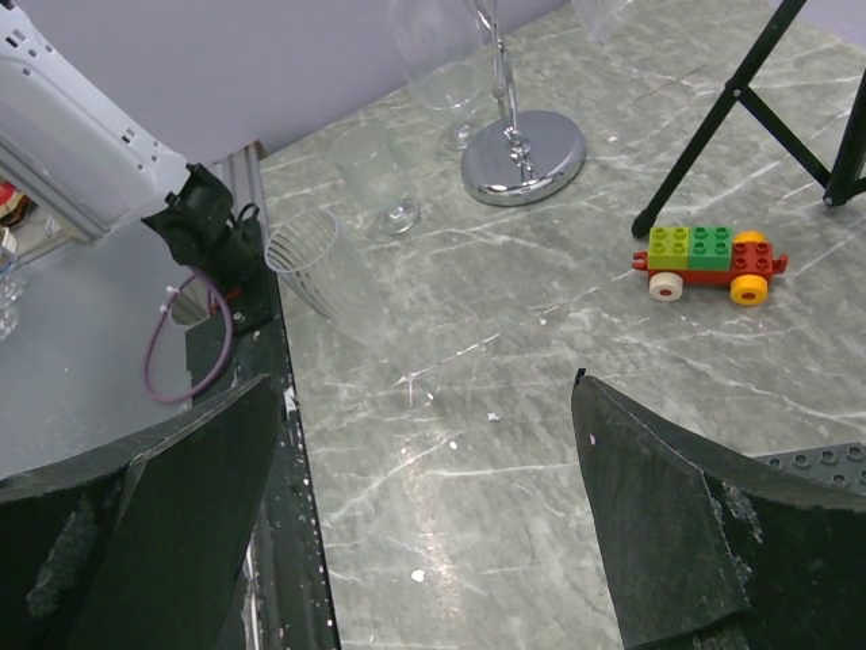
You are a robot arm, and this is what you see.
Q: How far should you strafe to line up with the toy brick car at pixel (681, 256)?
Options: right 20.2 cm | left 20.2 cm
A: right 20.2 cm
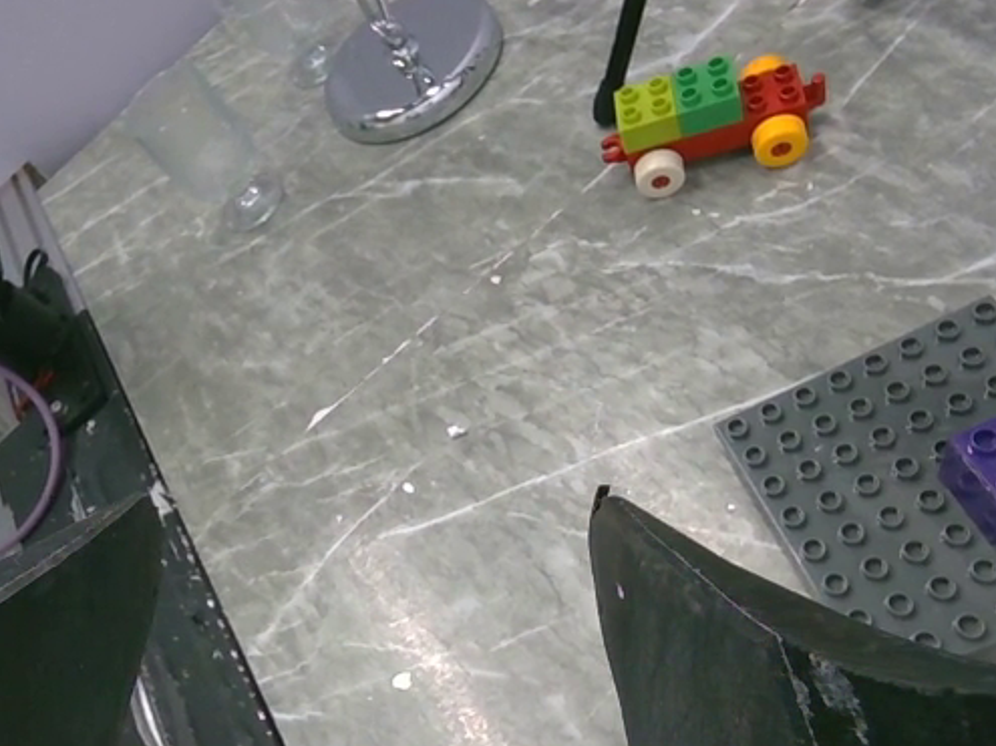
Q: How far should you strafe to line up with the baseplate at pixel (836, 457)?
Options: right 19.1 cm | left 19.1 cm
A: right 19.1 cm
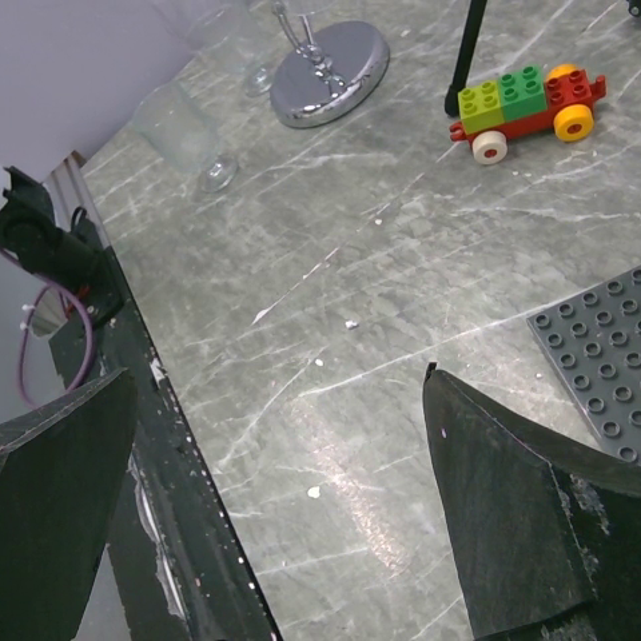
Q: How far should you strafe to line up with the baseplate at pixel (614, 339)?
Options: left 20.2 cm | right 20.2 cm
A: right 20.2 cm
